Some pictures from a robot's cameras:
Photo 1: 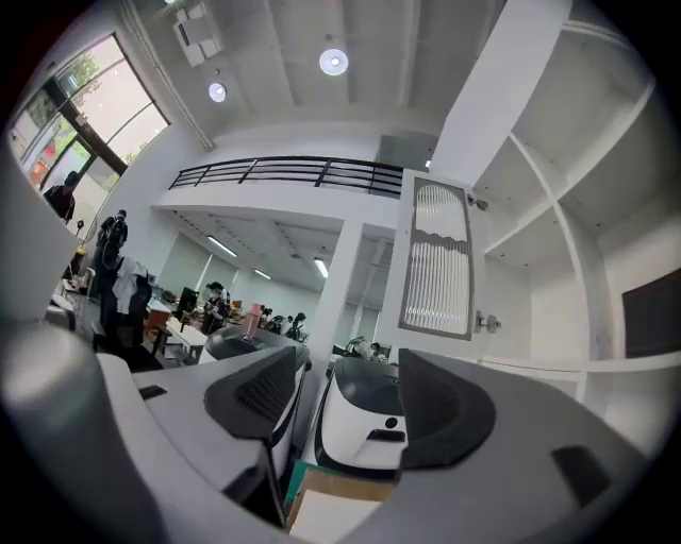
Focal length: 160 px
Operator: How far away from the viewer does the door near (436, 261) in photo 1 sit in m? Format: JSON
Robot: {"result_m": 0.43}
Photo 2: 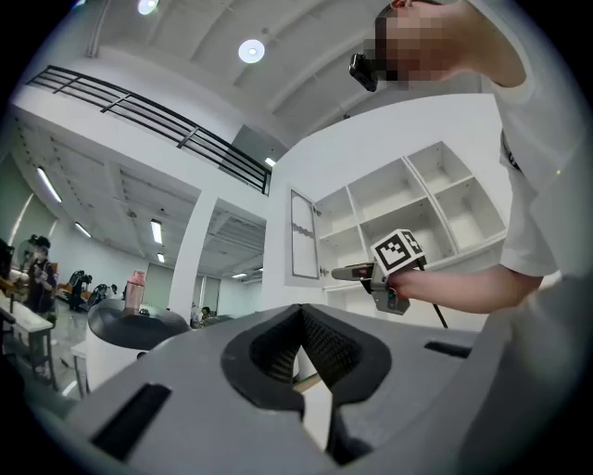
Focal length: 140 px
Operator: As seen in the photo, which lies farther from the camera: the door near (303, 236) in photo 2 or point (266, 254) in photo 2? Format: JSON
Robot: {"result": "point (266, 254) in photo 2"}
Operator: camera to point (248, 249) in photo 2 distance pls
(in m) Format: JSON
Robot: {"result_m": 3.55}
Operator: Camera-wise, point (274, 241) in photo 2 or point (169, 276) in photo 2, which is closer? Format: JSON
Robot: {"result": "point (274, 241) in photo 2"}
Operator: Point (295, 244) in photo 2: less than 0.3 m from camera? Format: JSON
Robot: {"result": false}
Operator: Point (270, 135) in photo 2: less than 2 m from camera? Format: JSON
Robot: {"result": false}
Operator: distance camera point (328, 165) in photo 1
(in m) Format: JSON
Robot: {"result_m": 2.33}
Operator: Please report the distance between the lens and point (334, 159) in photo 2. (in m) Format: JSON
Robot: {"result_m": 1.50}
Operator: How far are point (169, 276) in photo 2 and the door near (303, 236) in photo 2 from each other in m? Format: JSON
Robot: {"result_m": 6.51}
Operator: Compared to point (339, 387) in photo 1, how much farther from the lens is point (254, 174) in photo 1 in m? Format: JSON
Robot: {"result_m": 1.85}
